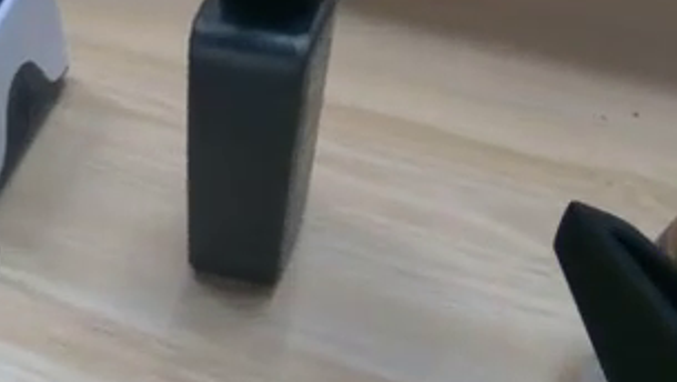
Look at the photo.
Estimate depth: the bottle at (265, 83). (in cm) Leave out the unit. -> 20.5
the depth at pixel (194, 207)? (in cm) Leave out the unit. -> 24.2
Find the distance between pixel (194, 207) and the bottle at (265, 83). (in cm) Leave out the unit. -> 5.8
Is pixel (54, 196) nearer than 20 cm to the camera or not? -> No
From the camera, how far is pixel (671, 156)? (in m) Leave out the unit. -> 0.369
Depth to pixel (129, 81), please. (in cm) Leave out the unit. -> 36.3
